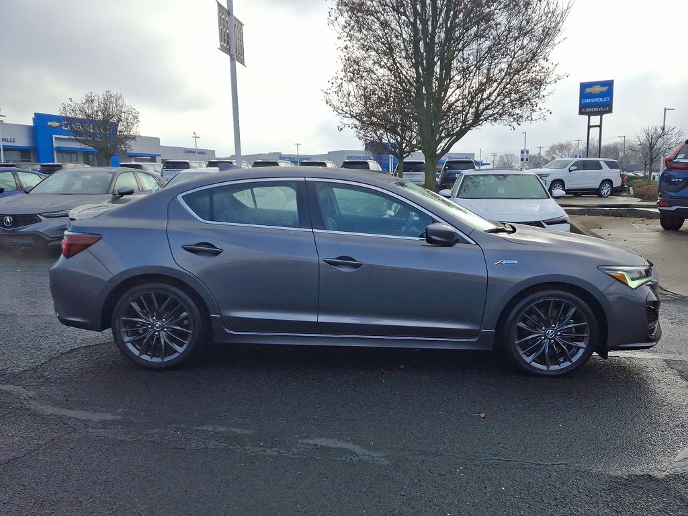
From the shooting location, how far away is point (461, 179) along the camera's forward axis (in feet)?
36.6

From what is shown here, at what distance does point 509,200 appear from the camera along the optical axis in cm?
984

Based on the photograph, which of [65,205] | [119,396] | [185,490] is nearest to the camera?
[185,490]

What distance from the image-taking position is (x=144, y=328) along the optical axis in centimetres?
457

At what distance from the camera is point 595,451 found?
10.9 feet

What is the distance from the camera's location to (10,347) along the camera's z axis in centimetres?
520

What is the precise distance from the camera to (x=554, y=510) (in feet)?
9.02

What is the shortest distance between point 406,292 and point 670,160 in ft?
32.1

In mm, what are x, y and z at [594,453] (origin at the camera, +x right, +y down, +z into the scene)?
(1440, 1123, 3297)

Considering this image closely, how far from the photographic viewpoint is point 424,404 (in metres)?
3.97

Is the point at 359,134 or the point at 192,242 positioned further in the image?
the point at 359,134

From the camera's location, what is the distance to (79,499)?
9.28 ft

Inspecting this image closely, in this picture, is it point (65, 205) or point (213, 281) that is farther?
point (65, 205)

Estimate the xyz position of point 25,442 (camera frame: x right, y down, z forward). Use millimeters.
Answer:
(-1894, 1098, 3412)

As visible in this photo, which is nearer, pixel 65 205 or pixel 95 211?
pixel 95 211

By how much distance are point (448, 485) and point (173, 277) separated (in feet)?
8.67

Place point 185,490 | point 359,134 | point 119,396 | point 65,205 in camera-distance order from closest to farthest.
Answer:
point 185,490, point 119,396, point 65,205, point 359,134

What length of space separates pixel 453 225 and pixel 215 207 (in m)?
1.91

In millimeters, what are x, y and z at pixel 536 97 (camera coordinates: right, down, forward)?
(7458, -6234, 22203)

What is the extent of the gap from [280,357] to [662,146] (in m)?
51.9

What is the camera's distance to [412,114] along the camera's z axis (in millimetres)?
22531

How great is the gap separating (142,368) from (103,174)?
7778 mm

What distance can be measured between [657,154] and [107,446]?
156 feet
